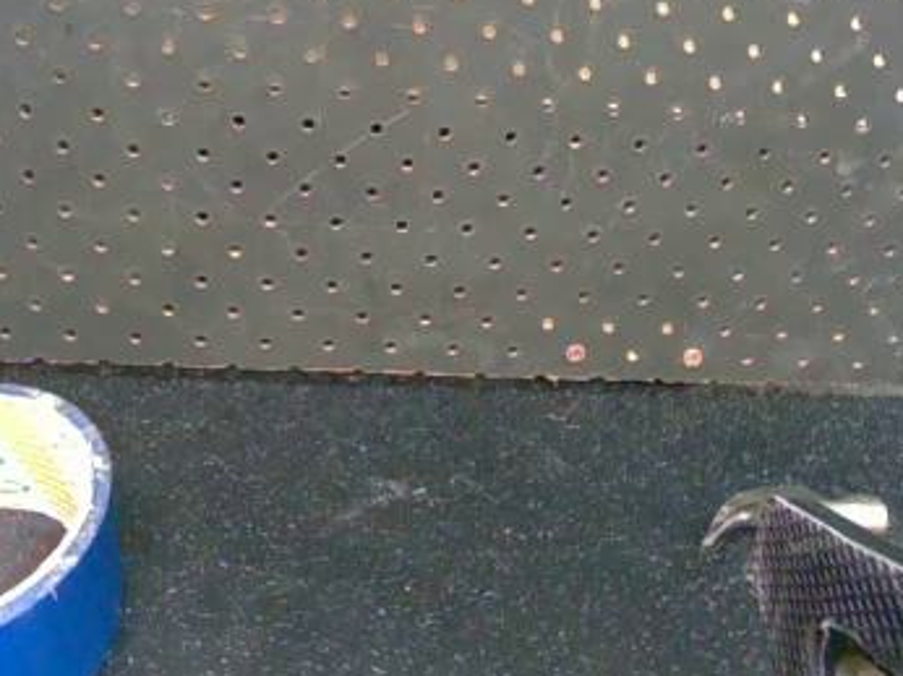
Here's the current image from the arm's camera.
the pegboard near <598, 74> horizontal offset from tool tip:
right: 3 inches
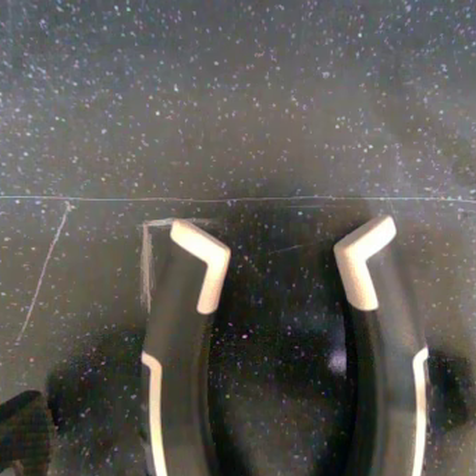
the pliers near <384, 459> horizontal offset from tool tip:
right: 1 inch
